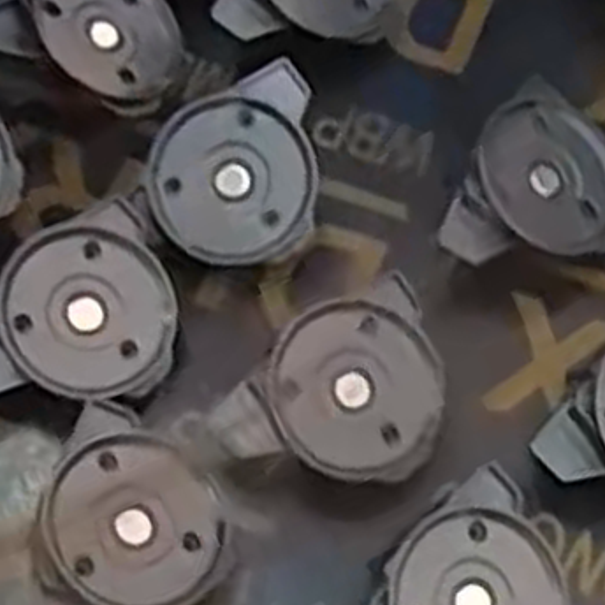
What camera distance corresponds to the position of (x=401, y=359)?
33.0cm

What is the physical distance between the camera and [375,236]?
369 millimetres

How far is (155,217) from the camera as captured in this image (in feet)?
1.17

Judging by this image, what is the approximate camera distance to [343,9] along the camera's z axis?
391 mm

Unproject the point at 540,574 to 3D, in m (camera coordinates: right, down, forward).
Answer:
(0.053, 0.061, 0.304)

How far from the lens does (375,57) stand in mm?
394

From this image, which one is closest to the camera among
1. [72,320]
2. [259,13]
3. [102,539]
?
[102,539]

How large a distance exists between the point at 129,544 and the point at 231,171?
0.339 feet

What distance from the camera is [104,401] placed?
32.3 centimetres

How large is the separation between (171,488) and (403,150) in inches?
4.89

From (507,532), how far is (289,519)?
5.5 cm

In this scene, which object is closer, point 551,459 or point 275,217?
point 551,459

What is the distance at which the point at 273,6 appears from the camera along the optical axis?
384 millimetres

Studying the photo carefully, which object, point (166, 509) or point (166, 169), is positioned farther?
point (166, 169)

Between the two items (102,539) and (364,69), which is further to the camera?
(364,69)

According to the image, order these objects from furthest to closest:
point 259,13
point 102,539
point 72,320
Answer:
point 259,13
point 72,320
point 102,539

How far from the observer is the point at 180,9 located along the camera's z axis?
39.4 centimetres

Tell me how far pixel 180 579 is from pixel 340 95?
0.495 ft

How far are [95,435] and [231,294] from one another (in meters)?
0.06

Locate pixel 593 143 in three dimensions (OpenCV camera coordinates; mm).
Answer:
(77, -42, 362)

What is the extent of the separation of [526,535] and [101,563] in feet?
0.31

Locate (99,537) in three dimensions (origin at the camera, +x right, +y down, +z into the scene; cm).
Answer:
(-4.5, 5.2, 30.0)

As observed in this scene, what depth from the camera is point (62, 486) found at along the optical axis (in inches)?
11.87
